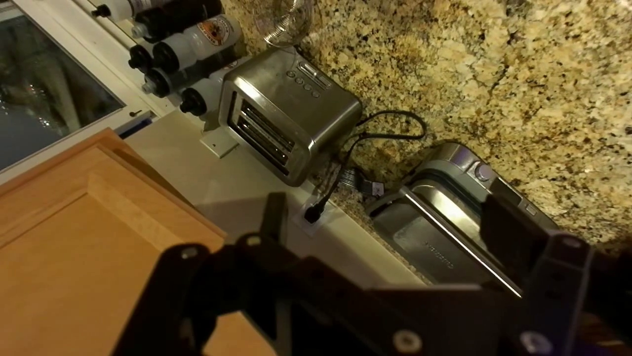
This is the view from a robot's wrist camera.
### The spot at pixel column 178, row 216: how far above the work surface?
50.8 cm

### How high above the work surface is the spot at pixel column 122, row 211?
54.8 cm

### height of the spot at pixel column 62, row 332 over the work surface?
66.9 cm

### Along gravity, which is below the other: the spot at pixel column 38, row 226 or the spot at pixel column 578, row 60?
the spot at pixel column 578, row 60

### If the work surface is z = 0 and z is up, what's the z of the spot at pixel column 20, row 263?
65.3 cm

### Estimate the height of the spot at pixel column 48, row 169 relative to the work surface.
56.9 cm

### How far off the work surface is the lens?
65.0 cm

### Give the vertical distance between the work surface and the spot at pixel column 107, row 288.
61.4 cm

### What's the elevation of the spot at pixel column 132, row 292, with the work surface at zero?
60.1 cm

